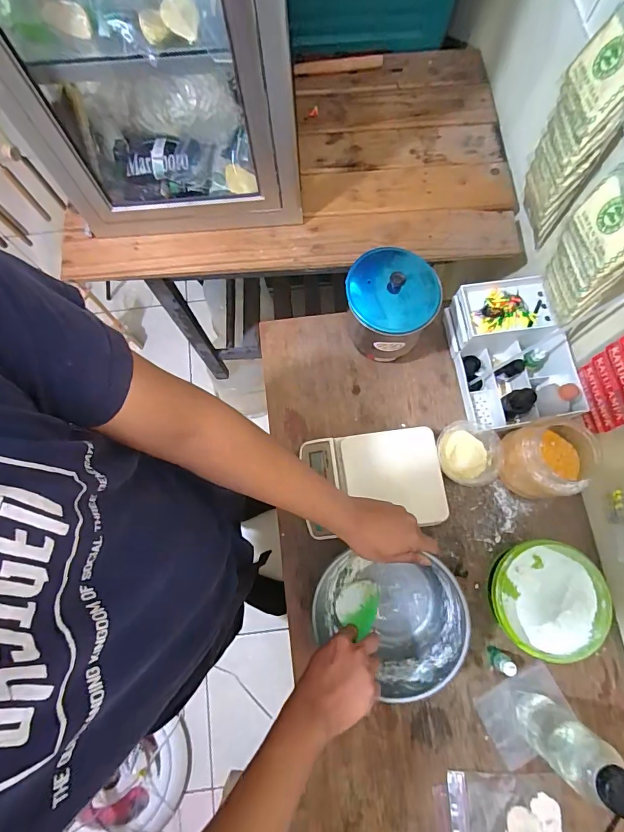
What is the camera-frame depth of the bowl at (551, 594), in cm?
61.4
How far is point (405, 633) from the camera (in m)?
0.523
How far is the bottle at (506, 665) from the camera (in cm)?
59.8
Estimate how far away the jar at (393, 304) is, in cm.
67.1
